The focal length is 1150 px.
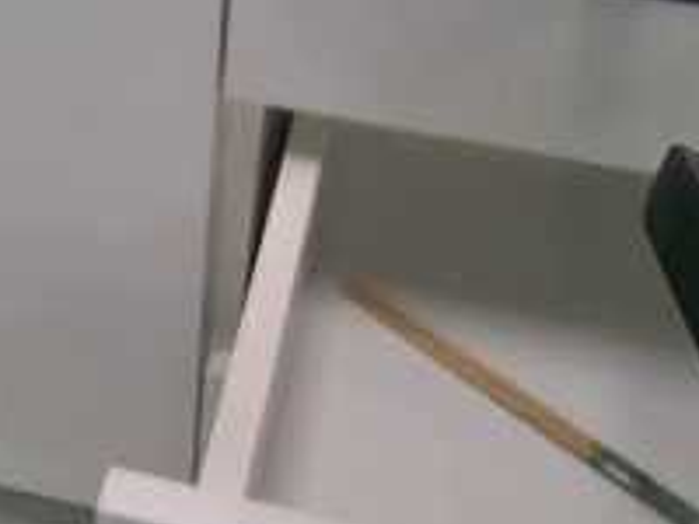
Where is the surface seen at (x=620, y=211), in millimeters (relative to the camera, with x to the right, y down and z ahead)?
(156, -31, 723)

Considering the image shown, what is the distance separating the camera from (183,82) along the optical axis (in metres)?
0.496

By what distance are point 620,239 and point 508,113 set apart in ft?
0.800

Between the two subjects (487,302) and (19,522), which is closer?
(487,302)

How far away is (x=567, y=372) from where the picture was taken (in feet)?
2.128

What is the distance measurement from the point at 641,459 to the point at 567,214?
0.522 feet

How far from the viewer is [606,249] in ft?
2.305

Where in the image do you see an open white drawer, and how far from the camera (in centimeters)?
(249,337), 45.9 centimeters

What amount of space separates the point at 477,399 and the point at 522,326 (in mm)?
57

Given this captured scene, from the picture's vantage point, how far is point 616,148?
49.6cm

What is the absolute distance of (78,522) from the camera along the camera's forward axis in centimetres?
86.6

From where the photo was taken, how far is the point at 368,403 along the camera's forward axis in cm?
61.4

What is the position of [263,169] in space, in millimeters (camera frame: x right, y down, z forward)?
(-43, -44, 548)

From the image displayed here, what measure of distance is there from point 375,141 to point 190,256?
190 mm

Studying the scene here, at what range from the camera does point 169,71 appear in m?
0.493

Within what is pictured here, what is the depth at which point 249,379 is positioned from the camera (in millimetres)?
445
